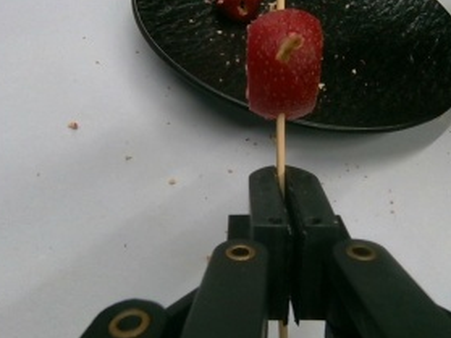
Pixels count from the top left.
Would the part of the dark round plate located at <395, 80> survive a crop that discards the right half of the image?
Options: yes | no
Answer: no
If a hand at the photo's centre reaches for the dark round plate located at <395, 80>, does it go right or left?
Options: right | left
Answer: right
